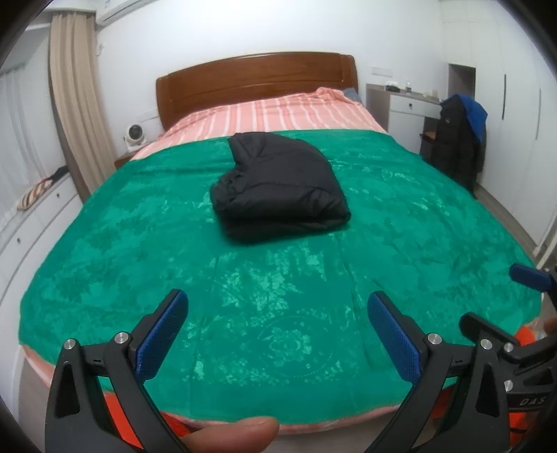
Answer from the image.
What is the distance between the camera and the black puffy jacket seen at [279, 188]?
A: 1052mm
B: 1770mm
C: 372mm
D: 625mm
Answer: C
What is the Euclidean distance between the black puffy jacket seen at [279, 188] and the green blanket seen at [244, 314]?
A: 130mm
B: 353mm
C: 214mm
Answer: C
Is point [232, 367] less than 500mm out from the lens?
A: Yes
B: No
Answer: A
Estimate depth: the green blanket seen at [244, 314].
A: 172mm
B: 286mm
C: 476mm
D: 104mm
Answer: B
